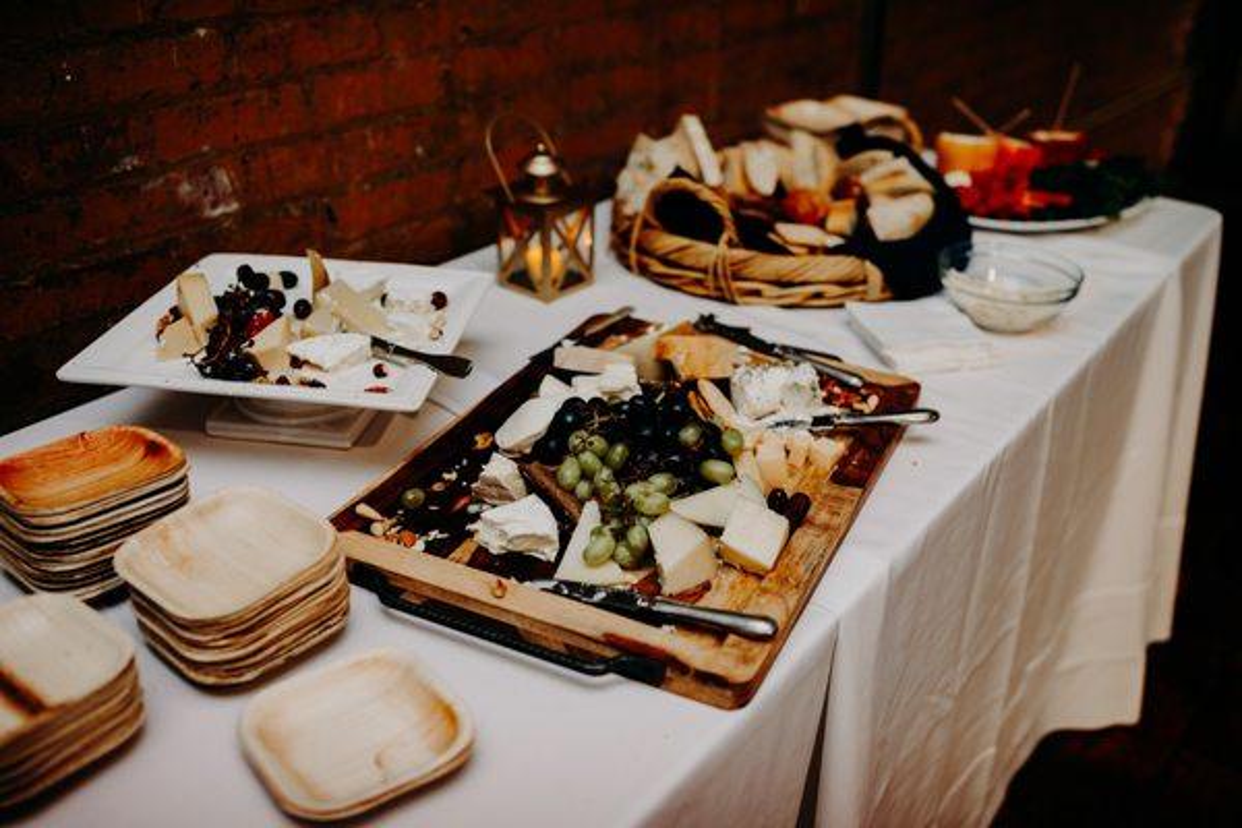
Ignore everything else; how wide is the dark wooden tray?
Probably around 36.5cm.
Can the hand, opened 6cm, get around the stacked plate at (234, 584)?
no
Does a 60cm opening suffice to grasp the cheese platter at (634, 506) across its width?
yes
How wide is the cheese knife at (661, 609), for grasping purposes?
roughly 1.7cm
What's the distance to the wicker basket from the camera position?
144.2cm or so.
